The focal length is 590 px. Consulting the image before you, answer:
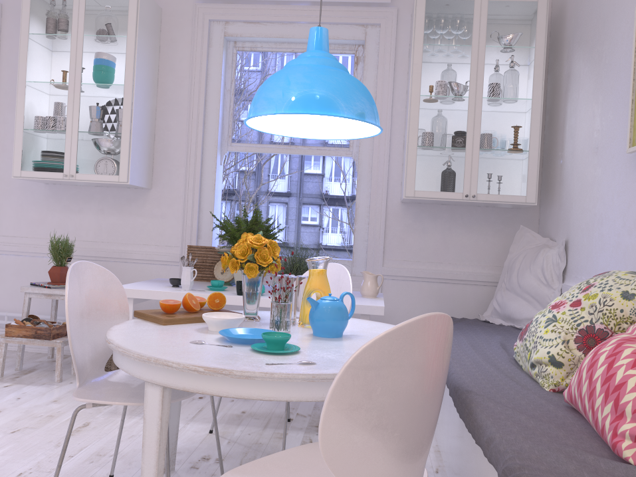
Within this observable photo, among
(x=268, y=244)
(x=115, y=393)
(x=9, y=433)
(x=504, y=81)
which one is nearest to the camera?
(x=115, y=393)

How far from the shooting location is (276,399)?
1.50 m

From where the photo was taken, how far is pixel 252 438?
2.79 metres

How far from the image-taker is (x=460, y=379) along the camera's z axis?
7.10 feet

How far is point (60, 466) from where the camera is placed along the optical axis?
178 cm

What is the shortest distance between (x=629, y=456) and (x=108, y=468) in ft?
6.22

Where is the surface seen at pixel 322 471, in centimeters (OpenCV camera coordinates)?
(1, 54, 137)

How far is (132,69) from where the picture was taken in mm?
3886

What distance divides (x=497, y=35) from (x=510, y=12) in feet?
0.54

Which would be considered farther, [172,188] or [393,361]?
[172,188]

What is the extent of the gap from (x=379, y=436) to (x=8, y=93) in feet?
14.3

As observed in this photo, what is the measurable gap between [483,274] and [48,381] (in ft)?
9.39

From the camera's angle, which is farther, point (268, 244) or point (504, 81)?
point (504, 81)

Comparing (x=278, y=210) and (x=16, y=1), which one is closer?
(x=16, y=1)

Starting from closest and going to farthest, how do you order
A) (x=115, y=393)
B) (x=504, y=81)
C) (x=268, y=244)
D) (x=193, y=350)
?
(x=193, y=350)
(x=115, y=393)
(x=268, y=244)
(x=504, y=81)

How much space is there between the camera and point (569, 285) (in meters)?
3.26

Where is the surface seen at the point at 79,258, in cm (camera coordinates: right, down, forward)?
(-175, 14, 433)

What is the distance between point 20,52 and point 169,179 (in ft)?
4.16

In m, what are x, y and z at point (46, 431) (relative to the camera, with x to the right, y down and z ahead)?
(-1.25, 0.89, 2.72)

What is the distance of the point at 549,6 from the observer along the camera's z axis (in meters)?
4.00

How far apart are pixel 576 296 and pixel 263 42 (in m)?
3.03

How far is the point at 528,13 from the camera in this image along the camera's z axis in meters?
3.63

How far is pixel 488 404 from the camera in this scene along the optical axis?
1840 millimetres
